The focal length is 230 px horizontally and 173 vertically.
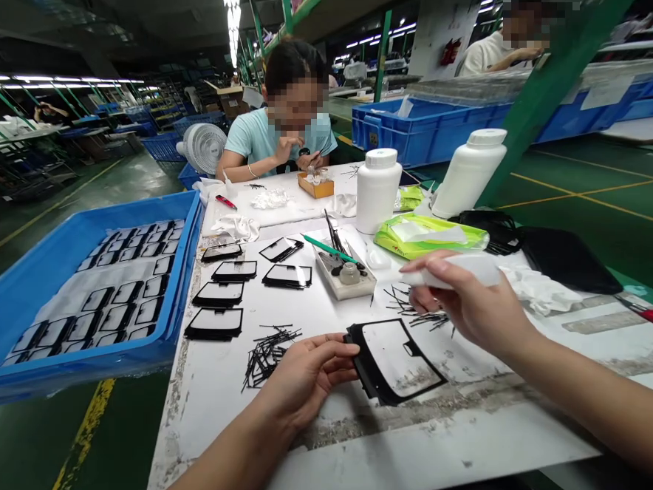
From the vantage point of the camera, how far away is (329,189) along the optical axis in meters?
0.633

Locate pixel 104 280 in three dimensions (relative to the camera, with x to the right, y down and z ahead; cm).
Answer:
(-61.5, 13.1, 56.9)

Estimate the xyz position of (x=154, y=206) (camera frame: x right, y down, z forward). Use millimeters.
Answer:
(-626, -188, 786)

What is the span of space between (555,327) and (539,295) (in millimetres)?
51

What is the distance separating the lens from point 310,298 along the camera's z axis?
0.361 meters

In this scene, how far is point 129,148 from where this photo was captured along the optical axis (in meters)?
4.012

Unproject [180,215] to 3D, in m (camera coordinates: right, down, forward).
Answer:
(-0.554, -0.151, 0.832)

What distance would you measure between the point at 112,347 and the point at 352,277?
395mm

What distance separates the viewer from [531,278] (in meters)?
0.354

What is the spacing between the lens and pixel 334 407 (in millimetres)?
240

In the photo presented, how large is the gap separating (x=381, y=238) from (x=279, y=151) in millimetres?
513

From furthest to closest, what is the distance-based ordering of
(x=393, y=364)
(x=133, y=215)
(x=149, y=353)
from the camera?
(x=133, y=215) > (x=149, y=353) > (x=393, y=364)

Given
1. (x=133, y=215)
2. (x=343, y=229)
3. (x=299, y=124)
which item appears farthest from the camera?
(x=299, y=124)

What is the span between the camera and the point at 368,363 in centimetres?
21.6

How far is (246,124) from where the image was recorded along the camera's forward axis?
80.2 cm

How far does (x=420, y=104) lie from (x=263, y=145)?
0.616 m

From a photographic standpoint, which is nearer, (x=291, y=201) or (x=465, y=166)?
(x=465, y=166)

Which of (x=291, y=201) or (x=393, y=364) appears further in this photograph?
(x=291, y=201)

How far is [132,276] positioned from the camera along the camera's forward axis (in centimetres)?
57.7

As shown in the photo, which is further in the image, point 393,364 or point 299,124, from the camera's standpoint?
point 299,124

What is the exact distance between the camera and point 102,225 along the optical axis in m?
0.765

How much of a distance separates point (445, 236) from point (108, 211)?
1.023 metres

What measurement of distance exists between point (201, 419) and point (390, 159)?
0.497 metres
